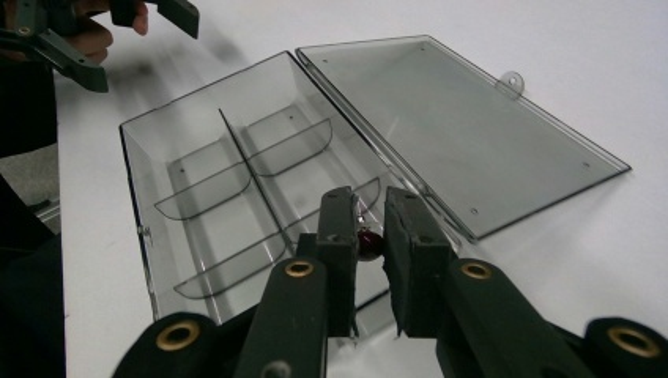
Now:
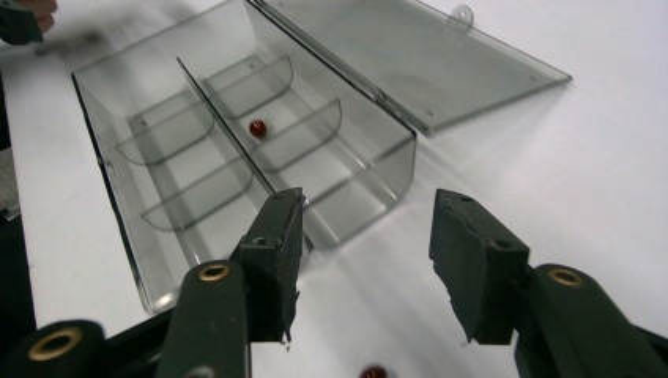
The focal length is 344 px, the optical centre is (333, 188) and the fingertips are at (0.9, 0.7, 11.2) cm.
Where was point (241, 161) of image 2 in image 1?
[277, 235]
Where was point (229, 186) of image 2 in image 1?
[262, 257]
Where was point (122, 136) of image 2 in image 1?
[160, 185]
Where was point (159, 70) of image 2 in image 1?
[202, 112]
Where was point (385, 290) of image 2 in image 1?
out of view
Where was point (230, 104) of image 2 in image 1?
[268, 162]
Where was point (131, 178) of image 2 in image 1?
[167, 239]
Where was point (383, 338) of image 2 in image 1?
out of view
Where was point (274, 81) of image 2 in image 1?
[314, 139]
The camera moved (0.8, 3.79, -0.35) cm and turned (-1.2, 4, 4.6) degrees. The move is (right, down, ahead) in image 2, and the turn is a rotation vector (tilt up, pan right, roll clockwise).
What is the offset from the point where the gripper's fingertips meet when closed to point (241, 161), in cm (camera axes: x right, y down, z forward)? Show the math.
In image 1: (277, 235)
Lens distortion: small
Without the rotation = (277, 235) rotated by (1.2, -4, -4.6) degrees = (256, 234)
Parallax in y = 234 - 161 = 73 px
Pixels from centre = 234 - 188 = 46 px
Depth = (focal length · move down - pixels from centre · move ahead) / parallax = (344 · 3.79 - 46 · (-0.35)) / 73 = (1303.76 - (-16.1)) / 73 = 1319.86 / 73 = 18.1 cm
Right of the camera = (x - centre x) · depth / focal length = (241 - 333) · 18.1 / 344 = -4.8 cm
Down from the camera = (y - centre y) · depth / focal length = (161 - 188) · 18.1 / 344 = -1.4 cm
Offset = (right, down, depth) - fingertips = (-4.8, -1.4, 18.1) - (0.9, 0.7, 11.2) = (-5.7, -2.1, 6.9) cm
Is that point where the fingertips would close? no
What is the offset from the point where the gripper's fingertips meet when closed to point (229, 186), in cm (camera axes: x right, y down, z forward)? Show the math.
In image 1: (262, 257)
Lens distortion: small
Without the rotation = (262, 257) rotated by (1.2, -4, -4.6) degrees = (243, 257)
Parallax in y = 257 - 186 = 71 px
Pixels from centre = 257 - 188 = 69 px
Depth = (focal length · move down - pixels from centre · move ahead) / parallax = (344 · 3.79 - 69 · (-0.35)) / 71 = (1303.76 - (-24.15)) / 71 = 1327.91 / 71 = 18.7 cm
Right of the camera = (x - centre x) · depth / focal length = (229 - 333) · 18.7 / 344 = -5.7 cm
Down from the camera = (y - centre y) · depth / focal length = (186 - 188) · 18.7 / 344 = -0.1 cm
Offset = (right, down, depth) - fingertips = (-5.7, -0.1, 18.7) - (0.9, 0.7, 11.2) = (-6.6, -0.8, 7.5) cm
Is that point where the fingertips would close? no
